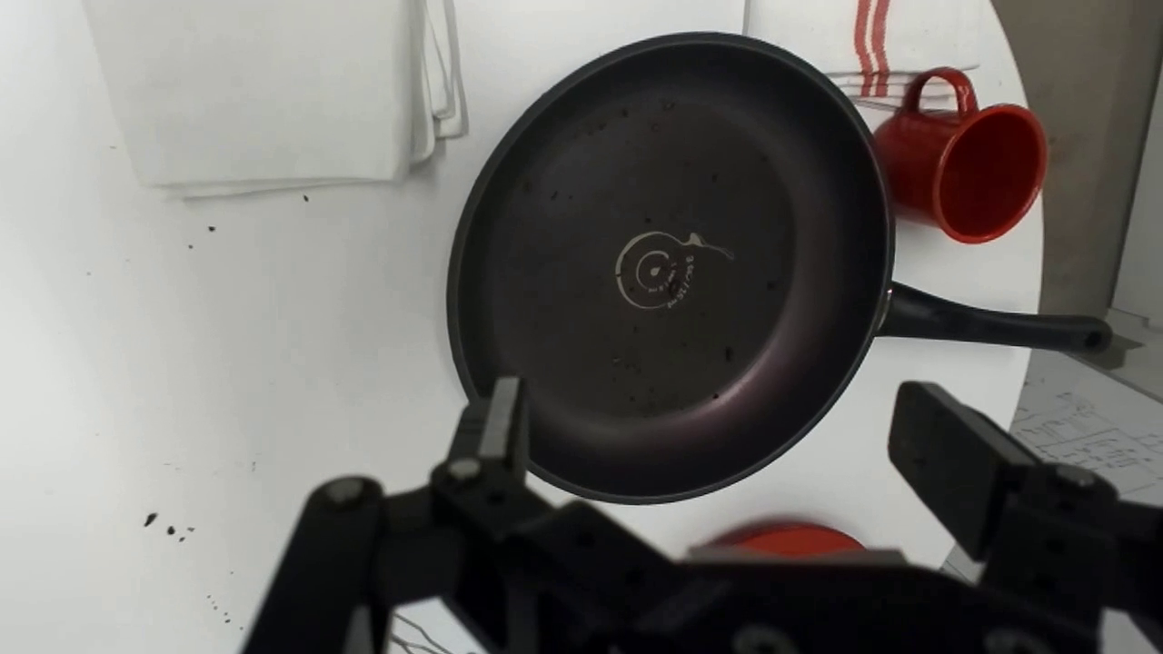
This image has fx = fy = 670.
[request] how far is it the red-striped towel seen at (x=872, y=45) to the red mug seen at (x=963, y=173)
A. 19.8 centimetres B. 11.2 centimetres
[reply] B. 11.2 centimetres
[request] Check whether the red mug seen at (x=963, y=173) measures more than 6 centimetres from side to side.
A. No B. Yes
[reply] B. Yes
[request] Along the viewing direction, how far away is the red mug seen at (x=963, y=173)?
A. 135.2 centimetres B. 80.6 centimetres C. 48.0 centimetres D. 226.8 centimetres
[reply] C. 48.0 centimetres
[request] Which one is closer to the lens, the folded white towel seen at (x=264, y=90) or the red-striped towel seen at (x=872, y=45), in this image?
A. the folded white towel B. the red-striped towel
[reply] A. the folded white towel
